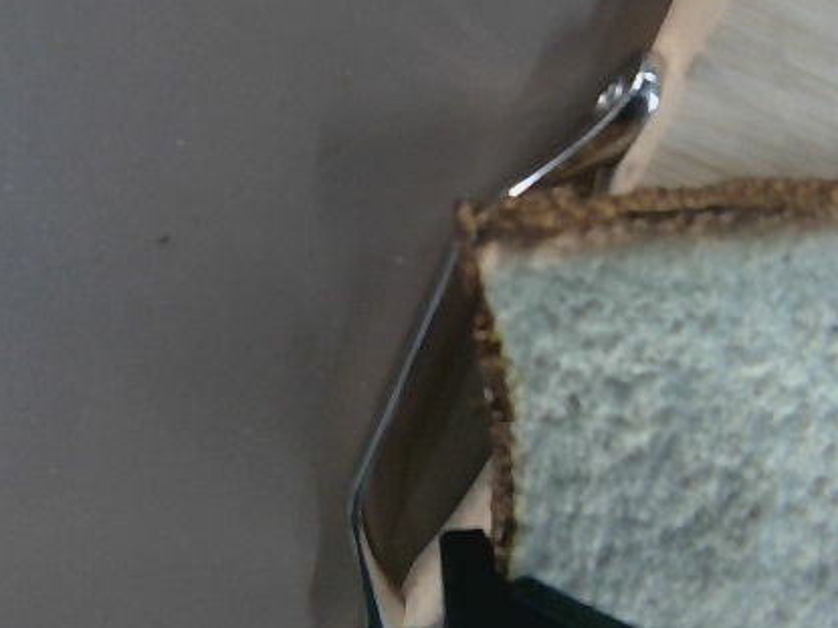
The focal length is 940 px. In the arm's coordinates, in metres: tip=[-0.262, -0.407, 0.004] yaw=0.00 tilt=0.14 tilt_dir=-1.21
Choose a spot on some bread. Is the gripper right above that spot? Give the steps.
Bread: at (782, 414)
Where the gripper would land: (485, 562)
Gap right in the image ≈ 0.040 m
Gap up in the image ≈ 0.038 m
Image right, in the arm's axes = (cos(yaw), sin(yaw)) = (cos(0.00), sin(0.00)) = (1.000, 0.000)
Image up, in the arm's axes = (-sin(yaw), cos(yaw)) = (0.000, 1.000)
Move = gap right × image right + gap up × image up = 0.040 × (1.000, 0.000) + 0.038 × (0.000, 1.000) = (0.040, 0.038) m
Goal = tip + move = (-0.262, -0.407) + (0.040, 0.038) = (-0.222, -0.369) m
Distance to move = √(0.040² + 0.038²) = 0.055 m
Lined up (within 0.02 m)? 0.055 ≥ 0.02, so no
